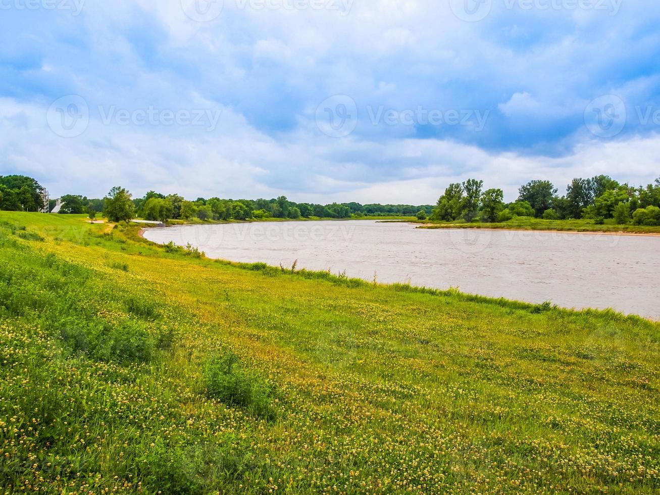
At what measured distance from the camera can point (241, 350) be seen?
356 inches

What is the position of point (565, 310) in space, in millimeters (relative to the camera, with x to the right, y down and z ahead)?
(12803, 3441, 18812)

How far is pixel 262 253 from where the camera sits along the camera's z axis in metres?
53.3

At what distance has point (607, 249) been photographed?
62750mm

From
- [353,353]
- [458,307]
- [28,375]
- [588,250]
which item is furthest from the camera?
[588,250]

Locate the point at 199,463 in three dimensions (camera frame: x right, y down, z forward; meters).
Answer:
(-1.54, 2.56, 4.10)

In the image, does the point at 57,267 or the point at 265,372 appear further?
the point at 57,267

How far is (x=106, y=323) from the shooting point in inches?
306

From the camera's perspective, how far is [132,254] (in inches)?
1427

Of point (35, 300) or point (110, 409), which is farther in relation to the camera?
point (35, 300)

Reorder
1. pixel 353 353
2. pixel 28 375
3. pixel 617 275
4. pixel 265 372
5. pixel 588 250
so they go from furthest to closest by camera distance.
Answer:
pixel 588 250 → pixel 617 275 → pixel 353 353 → pixel 265 372 → pixel 28 375

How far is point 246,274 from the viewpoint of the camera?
92.9 ft

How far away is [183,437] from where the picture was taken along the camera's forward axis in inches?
182

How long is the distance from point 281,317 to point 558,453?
9.97 metres

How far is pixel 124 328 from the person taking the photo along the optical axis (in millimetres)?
7766

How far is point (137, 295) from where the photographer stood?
39.4 ft

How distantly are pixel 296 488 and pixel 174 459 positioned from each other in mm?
1498

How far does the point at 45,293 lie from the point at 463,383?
34.7 ft

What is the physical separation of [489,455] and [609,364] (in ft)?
27.8

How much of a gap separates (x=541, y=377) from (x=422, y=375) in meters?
3.52

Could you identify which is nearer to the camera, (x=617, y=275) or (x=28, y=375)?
(x=28, y=375)

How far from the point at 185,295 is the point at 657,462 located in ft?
52.0

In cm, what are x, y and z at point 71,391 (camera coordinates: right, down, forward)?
(-347, 193, 464)
